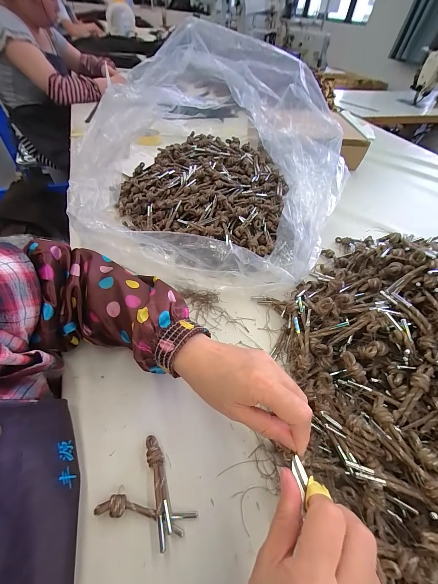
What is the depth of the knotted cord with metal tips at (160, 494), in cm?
24.3
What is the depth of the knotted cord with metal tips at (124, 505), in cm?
22.8
